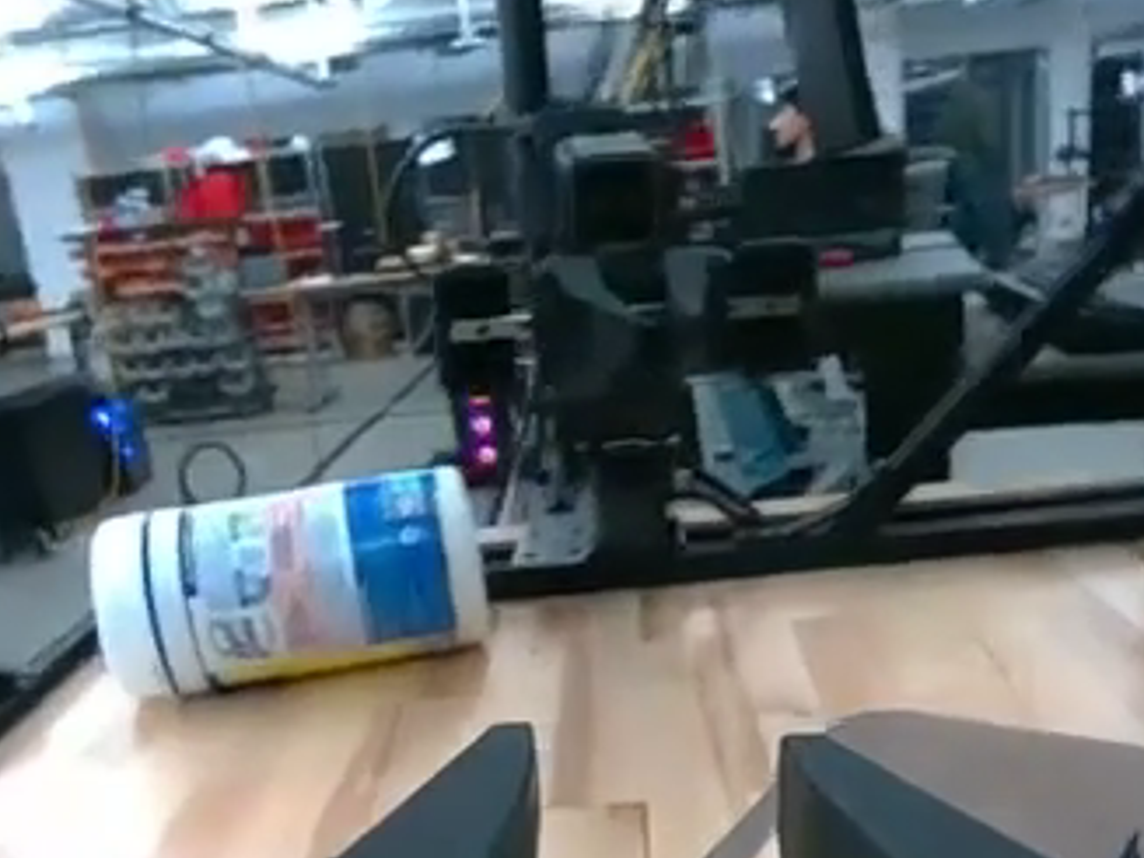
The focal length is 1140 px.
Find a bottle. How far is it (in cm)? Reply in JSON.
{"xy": [302, 583], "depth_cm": 47.4}
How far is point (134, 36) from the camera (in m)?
3.47
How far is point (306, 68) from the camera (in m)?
3.49
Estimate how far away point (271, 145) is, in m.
3.55
